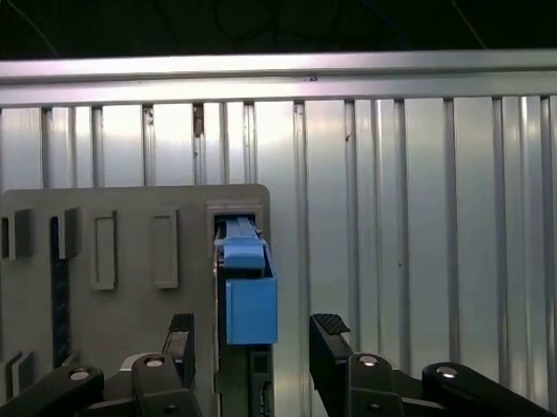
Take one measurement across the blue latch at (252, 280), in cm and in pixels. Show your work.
True size ≈ 2.1 cm
Edges: (225, 284), (275, 278)
Size in pixels = √((275 − 225)² + (284 − 278)²) = 50 px
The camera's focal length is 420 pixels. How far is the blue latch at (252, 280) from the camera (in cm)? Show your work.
Distance from the camera = focal length × true size / size in pixels = 420 × 2.1 / 50 = 17.6 cm
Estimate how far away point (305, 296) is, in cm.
33.0
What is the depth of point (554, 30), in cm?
117.6
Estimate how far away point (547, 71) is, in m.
0.331
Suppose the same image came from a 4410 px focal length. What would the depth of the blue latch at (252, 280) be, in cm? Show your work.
Distance from the camera = focal length × true size / size in pixels = 4410 × 2.1 / 50 = 185.2 cm
